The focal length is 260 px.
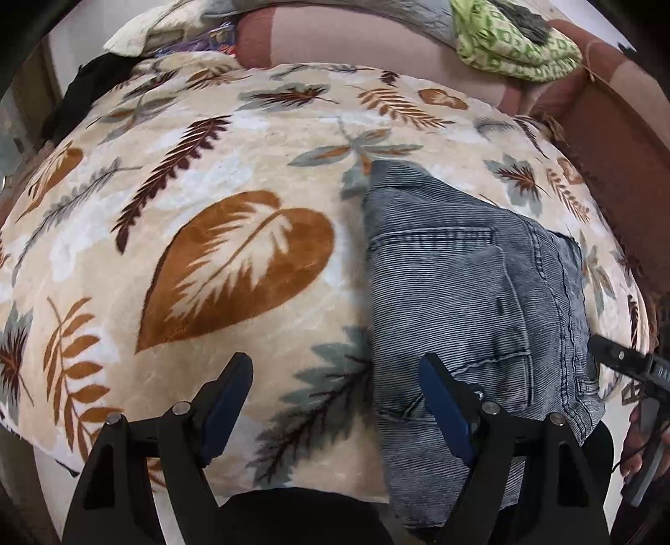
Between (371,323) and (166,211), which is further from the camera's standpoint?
(166,211)

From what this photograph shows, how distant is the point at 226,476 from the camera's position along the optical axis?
121 mm

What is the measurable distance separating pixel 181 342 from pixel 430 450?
0.158 metres

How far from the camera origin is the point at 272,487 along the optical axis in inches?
4.96

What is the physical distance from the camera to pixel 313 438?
0.432ft

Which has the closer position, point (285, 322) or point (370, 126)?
point (285, 322)

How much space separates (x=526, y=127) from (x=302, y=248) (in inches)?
30.92

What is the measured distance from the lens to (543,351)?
0.112 meters

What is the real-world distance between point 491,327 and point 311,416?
0.115 m

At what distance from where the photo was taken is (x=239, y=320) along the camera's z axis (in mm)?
148

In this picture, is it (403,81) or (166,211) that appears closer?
(166,211)

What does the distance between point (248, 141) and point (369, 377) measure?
26.2cm

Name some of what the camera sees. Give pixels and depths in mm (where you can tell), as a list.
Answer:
- green patterned cloth (515, 55)
- pants (473, 294): 135 mm
- pinkish padded headboard (377, 42)

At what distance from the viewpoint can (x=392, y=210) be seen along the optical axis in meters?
0.152

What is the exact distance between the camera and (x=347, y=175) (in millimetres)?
232

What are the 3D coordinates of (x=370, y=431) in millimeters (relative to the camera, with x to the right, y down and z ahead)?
(22, 86, 137)

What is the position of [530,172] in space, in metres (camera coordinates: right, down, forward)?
(0.343, -0.201, 0.317)

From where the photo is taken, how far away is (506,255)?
14.1 cm
